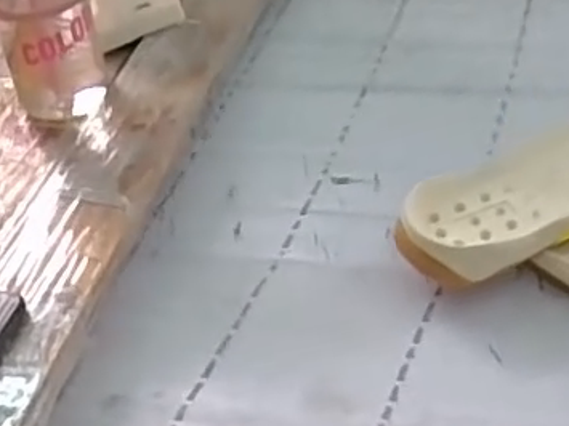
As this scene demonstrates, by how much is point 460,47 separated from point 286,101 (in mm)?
192

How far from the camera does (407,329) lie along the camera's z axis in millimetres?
632

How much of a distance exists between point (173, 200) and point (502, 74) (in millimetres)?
335

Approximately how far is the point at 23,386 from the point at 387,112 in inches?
16.70

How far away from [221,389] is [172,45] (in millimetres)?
365

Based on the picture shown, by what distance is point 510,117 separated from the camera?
79.6 cm

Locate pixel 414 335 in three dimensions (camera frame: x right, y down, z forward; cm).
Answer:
(8.9, 8.4, 62.6)

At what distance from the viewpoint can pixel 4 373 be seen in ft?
1.831

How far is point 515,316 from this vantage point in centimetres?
63.3

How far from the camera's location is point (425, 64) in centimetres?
88.3

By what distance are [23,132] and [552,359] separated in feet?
1.527

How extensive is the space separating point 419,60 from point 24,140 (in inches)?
15.30

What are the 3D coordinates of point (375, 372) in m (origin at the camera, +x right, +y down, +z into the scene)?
(0.061, 0.106, 0.606)

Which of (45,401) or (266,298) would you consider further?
(266,298)

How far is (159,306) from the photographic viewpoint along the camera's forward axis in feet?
2.189

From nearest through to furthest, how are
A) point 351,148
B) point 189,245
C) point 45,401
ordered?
point 45,401 < point 189,245 < point 351,148

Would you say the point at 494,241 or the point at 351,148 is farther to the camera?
the point at 351,148

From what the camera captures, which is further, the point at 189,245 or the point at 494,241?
the point at 189,245

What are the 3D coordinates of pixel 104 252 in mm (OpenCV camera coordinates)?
(-128, 28, 637)

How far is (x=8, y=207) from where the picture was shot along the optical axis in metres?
0.695

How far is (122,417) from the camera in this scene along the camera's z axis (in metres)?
0.597

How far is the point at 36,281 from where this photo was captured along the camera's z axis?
0.620 metres

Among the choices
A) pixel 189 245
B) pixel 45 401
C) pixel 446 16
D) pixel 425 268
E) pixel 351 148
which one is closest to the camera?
pixel 45 401
